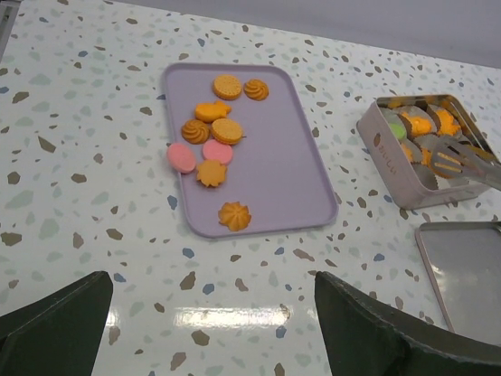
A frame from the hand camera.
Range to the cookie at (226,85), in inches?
22.2 inches
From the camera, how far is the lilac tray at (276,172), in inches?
20.5 inches
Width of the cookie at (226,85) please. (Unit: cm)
4.6 centimeters
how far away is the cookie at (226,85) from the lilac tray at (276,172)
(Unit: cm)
16.9 centimeters
